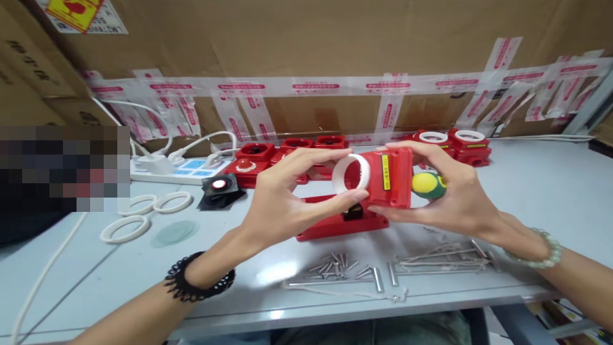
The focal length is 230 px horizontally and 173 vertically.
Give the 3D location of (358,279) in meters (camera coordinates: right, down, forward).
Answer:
(0.059, 0.156, 0.254)

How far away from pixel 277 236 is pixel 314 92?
339mm

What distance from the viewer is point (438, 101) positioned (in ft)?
1.340

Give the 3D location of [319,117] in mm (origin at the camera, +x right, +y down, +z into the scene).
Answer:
(29, -153, 471)

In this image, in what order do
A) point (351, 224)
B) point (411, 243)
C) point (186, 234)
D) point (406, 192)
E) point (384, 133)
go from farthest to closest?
point (384, 133) > point (186, 234) > point (351, 224) > point (411, 243) > point (406, 192)

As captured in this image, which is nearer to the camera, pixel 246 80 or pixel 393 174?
pixel 393 174

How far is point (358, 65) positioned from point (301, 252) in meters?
0.392

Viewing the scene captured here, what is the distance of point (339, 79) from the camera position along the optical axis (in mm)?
382

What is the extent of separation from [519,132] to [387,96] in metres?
0.393

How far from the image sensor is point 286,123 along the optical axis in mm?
492

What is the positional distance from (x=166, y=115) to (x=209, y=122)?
0.273 feet

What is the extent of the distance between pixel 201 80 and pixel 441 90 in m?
0.443

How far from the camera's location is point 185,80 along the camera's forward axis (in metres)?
0.434

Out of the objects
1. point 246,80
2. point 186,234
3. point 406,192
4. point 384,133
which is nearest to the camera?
point 406,192

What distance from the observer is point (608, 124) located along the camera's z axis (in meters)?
0.402

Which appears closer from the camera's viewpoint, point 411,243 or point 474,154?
point 411,243

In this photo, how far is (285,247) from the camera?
311 millimetres

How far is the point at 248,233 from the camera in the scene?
205 mm

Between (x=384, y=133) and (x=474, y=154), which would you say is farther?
(x=384, y=133)

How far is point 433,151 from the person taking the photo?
17.5 centimetres

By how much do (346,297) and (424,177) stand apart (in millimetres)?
185

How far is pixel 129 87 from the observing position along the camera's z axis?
47.1 cm

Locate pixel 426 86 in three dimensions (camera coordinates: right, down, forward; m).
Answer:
(0.223, -0.213, 0.376)
